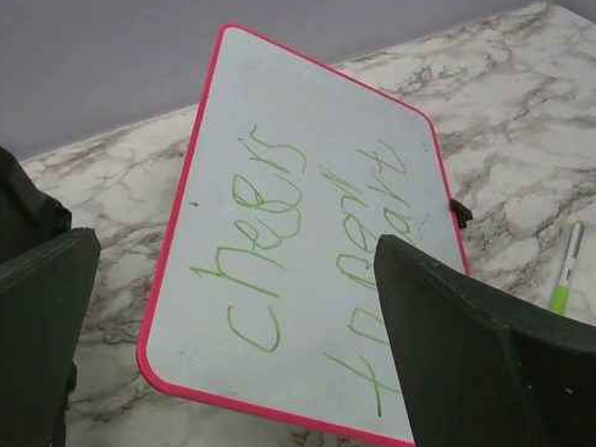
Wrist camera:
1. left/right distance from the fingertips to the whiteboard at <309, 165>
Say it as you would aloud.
right six centimetres
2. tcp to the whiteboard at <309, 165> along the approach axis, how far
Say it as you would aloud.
twenty-three centimetres
